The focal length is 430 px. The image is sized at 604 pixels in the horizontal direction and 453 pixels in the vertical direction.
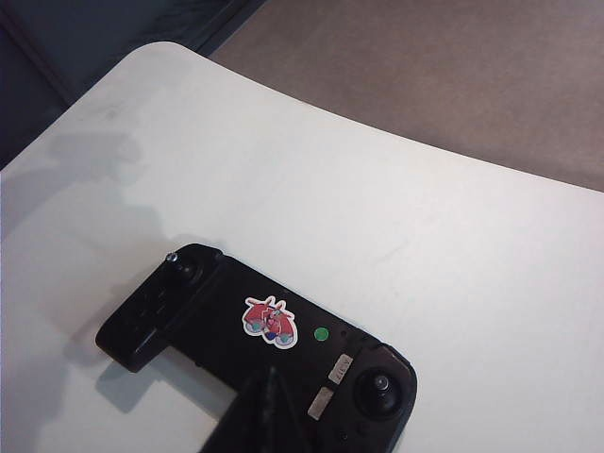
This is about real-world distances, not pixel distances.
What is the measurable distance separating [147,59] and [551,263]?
19.16 inches

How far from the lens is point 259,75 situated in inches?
57.20

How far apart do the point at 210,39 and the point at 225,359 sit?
145.3cm

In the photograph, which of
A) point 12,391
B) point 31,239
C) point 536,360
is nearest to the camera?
point 536,360

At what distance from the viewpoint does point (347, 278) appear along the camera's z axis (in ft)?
1.143

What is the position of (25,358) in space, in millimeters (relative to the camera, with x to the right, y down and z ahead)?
(-236, 112, 361)

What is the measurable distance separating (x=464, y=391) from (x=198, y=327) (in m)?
0.193

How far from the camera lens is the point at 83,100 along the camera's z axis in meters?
0.504

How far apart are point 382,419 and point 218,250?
0.173 m

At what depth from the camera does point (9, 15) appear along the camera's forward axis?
3.360ft

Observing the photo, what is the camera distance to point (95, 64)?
49.14 inches

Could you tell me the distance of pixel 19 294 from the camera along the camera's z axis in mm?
394

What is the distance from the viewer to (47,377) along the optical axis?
35.0 centimetres

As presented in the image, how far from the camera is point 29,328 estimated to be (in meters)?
0.375

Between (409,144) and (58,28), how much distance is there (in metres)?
1.124

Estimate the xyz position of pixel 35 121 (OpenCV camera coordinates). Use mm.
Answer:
(-763, -292, 1209)

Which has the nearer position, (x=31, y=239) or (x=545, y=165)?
(x=31, y=239)

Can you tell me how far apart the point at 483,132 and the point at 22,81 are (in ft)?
4.079

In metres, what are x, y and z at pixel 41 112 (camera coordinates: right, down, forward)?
(-0.746, -0.316, 1.211)

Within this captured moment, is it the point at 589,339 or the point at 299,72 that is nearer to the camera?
the point at 589,339

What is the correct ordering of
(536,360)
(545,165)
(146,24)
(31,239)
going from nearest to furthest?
(536,360) → (31,239) → (545,165) → (146,24)

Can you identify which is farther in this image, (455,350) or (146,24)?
(146,24)

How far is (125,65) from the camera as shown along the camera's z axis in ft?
1.723
